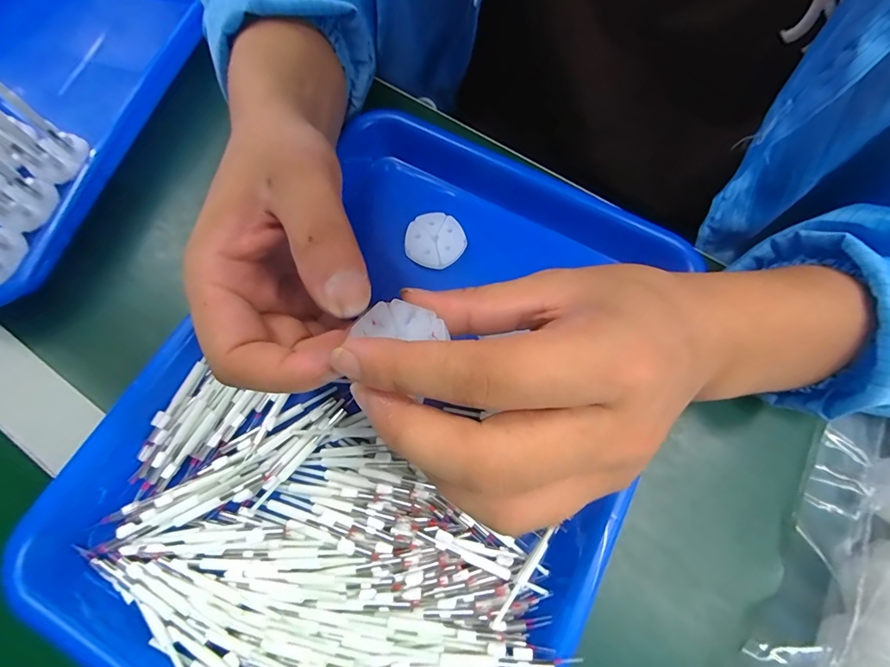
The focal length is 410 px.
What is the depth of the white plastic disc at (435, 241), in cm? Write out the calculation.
Edge pixels: (404, 241), (467, 241)
Real size ~ 4.1 cm
Size in the image = 467 - 404 = 63 px
Distance = focal length * real size / size in the image = 410 * 4.1 / 63 = 26.7 cm
